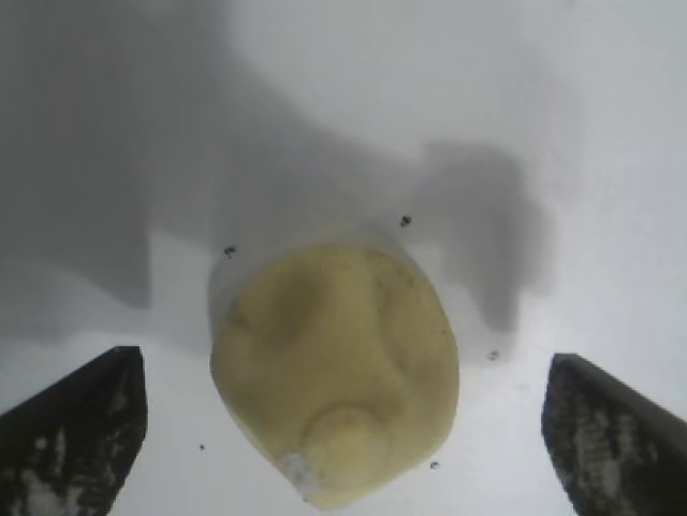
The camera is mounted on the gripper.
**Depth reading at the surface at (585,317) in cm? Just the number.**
14.4

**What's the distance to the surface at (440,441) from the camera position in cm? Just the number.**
13.0

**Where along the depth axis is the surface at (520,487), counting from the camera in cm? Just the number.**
15.3

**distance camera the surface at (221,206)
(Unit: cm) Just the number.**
14.1

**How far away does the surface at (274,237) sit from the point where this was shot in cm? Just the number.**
14.2

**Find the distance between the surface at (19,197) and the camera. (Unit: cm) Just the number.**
14.1

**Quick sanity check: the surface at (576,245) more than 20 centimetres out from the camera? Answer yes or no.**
no

